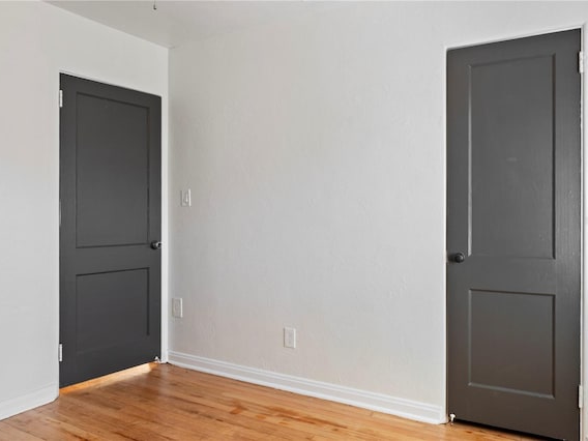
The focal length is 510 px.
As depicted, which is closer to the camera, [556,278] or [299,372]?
[556,278]

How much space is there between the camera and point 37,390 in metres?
3.08

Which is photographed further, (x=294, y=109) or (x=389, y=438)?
(x=294, y=109)

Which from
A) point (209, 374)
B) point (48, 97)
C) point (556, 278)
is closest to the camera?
point (556, 278)

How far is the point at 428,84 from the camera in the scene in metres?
2.88

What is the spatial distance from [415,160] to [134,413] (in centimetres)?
221

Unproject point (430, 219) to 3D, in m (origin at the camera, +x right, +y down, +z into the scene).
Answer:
(0.77, 0.00, 2.88)

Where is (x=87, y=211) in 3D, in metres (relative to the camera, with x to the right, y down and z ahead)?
(-1.39, -0.06, 3.40)

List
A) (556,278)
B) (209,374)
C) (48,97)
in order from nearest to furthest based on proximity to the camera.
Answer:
(556,278) → (48,97) → (209,374)

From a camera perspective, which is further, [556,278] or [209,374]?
[209,374]

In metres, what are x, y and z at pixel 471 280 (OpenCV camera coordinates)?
(0.98, 0.33, 2.80)

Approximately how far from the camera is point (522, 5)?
263 cm

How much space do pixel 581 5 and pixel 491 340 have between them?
1.76m

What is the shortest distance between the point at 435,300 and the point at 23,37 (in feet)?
9.42

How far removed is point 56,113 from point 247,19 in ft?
4.55

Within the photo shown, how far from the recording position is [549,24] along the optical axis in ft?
8.43

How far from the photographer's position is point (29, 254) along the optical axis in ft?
10.0

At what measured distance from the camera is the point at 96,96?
3.45 m

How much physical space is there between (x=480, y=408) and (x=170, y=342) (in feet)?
7.71

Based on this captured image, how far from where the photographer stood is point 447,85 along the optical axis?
112 inches

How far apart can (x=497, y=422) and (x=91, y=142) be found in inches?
119

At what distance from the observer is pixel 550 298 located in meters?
2.61

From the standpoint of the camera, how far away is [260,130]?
3.53m
